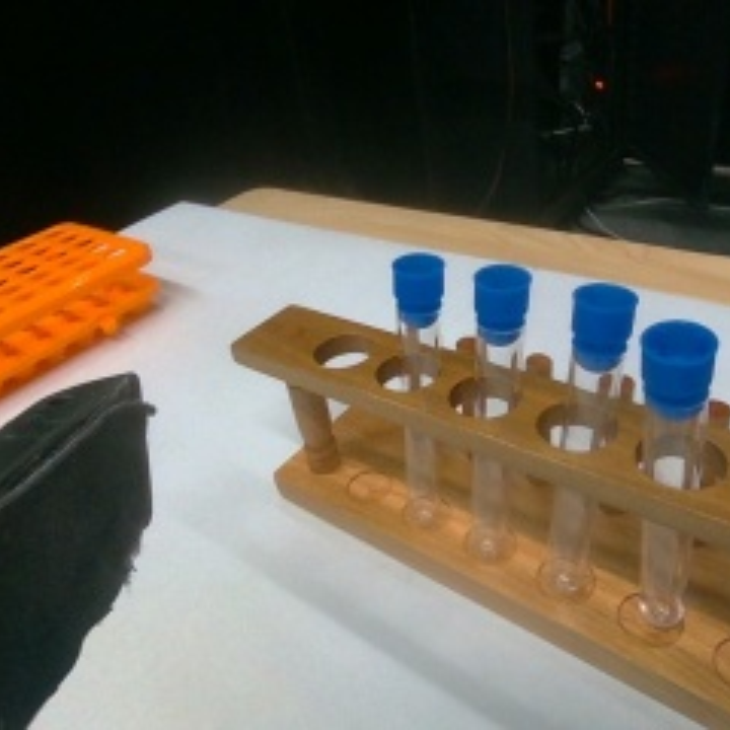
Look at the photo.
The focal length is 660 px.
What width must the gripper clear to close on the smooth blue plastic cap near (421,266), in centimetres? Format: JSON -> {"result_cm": 1.5}
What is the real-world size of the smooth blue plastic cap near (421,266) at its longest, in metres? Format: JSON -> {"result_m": 0.022}
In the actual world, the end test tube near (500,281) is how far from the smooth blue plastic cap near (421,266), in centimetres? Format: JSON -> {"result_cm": 2.8}
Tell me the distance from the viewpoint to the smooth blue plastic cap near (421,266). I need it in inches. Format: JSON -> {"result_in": 7.9}
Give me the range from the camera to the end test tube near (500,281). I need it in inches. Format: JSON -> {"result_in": 7.3}
